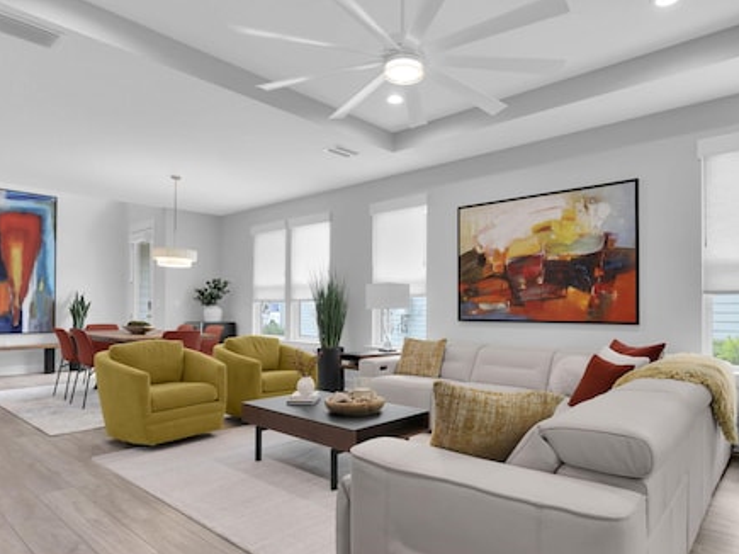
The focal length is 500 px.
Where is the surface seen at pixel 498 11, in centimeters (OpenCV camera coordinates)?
(84, -169, 323)

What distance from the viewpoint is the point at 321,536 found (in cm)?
246

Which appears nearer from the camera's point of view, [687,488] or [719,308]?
[687,488]

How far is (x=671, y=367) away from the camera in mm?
2475

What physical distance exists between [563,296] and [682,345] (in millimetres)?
1106

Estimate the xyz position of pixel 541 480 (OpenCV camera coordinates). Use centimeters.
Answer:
(54, 63, 147)

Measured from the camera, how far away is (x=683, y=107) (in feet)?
13.2

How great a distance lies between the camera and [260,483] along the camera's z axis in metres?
3.23

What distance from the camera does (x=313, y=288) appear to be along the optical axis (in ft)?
24.3

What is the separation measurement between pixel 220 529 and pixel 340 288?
4536mm

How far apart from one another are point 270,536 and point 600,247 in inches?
141

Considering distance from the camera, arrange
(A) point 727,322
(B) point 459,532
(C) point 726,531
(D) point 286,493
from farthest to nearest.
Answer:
(A) point 727,322 > (D) point 286,493 > (C) point 726,531 > (B) point 459,532

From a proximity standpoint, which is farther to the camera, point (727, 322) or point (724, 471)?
point (727, 322)

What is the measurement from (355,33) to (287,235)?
185 inches

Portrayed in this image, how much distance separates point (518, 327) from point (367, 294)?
5.68 feet

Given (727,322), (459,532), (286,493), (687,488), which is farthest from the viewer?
(727,322)

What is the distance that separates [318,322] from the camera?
6.41 meters

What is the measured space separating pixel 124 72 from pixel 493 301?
3.75m

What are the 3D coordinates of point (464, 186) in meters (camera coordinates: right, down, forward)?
(1.08, -1.01, 5.57)

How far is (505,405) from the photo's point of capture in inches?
69.6

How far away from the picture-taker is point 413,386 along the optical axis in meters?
4.58

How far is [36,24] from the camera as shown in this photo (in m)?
3.34
